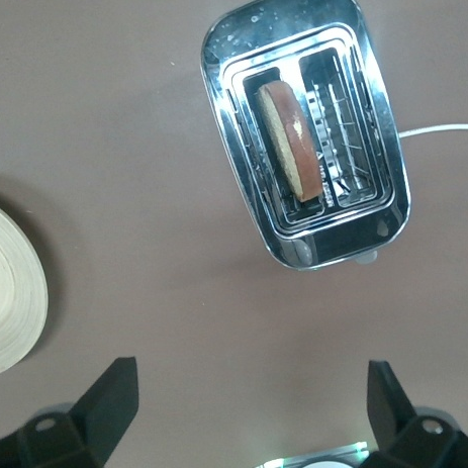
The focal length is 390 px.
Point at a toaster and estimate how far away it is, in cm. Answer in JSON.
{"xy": [351, 231], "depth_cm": 37.5}
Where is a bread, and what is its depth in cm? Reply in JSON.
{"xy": [290, 138], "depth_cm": 30.6}
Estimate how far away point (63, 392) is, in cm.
62.5
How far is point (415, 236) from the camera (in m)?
0.567
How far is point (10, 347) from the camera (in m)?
0.569
